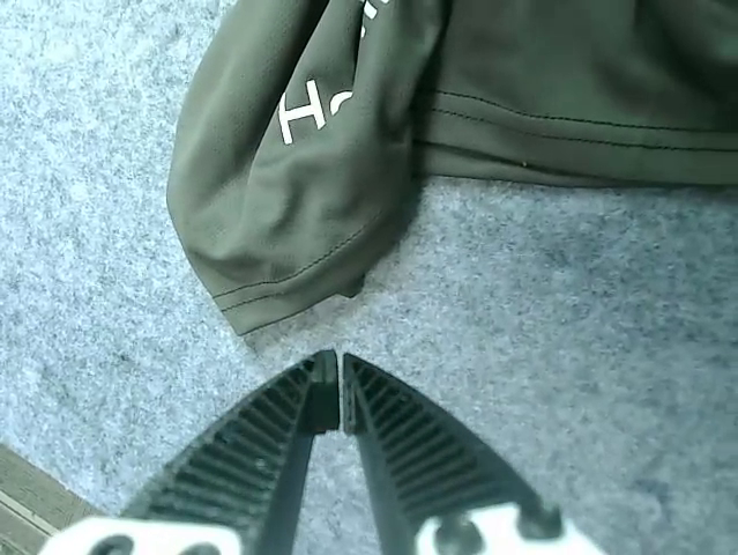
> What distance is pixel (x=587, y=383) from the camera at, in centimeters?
Somewhere near 19.3 cm.
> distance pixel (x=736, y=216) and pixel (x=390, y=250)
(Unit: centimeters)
approx 11.9 cm
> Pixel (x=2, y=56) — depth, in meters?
0.245 m or so.
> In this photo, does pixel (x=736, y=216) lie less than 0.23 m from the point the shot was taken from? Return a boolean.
True
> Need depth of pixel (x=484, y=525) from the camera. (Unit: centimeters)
7.5 cm, roughly.
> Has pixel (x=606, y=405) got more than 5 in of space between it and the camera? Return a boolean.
True
